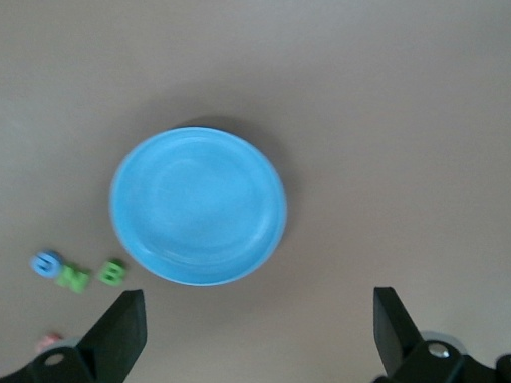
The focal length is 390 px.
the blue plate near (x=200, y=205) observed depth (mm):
467
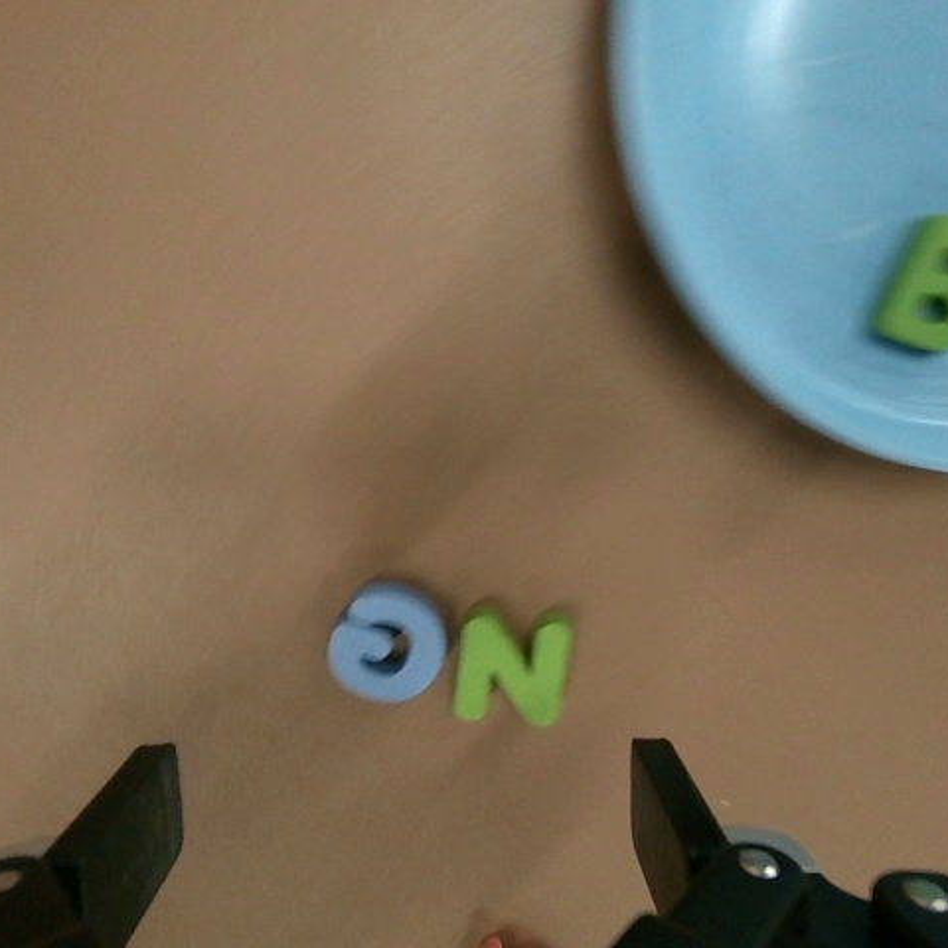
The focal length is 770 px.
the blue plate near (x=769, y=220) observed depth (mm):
190
